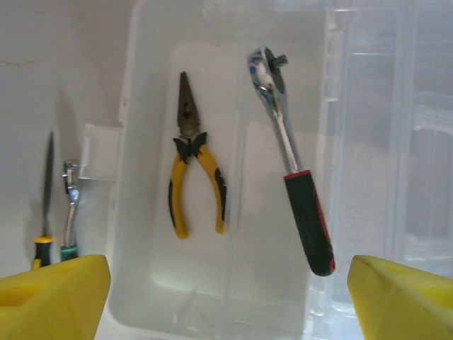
If the end effector travels 6 cm straight along where it's pointed, does it stop short of the red-handled ratchet near (290, 156)? Yes or no? Yes.
Should the TCP slide left or right to align with the red-handled ratchet near (290, 156)? Right.
